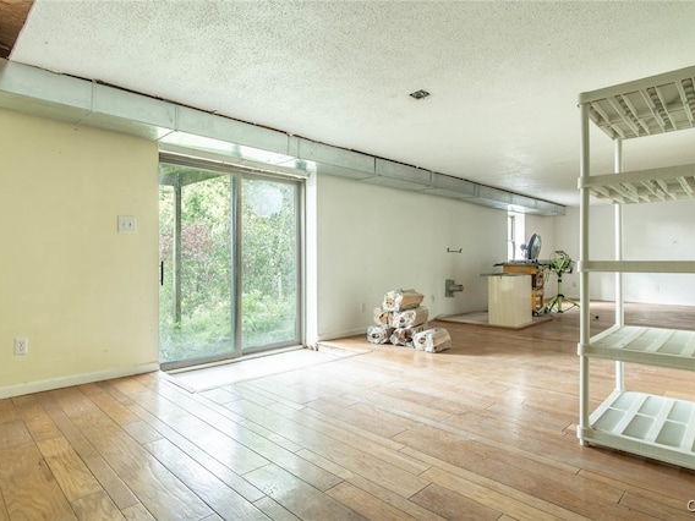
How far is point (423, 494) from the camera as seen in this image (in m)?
1.73

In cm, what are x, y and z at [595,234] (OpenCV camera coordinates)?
(572, -60, 960)

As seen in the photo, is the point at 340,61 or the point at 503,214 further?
the point at 503,214

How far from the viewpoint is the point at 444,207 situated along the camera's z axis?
708cm

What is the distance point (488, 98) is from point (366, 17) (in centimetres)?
146

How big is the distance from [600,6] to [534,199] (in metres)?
6.96

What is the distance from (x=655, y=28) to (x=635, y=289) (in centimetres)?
836

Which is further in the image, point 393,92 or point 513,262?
point 513,262

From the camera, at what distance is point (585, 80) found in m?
2.87

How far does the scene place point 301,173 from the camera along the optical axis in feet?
16.1

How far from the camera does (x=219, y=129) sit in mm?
3514

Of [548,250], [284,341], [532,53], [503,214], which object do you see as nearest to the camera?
[532,53]

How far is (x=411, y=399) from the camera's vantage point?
2.94 metres

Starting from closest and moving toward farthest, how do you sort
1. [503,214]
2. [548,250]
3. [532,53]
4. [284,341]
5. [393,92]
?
[532,53] < [393,92] < [284,341] < [503,214] < [548,250]

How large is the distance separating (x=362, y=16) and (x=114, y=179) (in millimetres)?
2426

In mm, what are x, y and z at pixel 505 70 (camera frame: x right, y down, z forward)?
(1037, -1244, 2718)

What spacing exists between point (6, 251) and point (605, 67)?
13.9 ft

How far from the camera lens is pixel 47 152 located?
10.0 feet

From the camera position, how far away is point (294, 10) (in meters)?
2.05

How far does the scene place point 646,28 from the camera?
7.36 feet

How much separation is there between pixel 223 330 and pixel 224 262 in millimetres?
724

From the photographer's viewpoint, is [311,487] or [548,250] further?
[548,250]

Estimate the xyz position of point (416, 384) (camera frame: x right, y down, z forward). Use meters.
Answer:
(0.55, 0.99, 3.28)
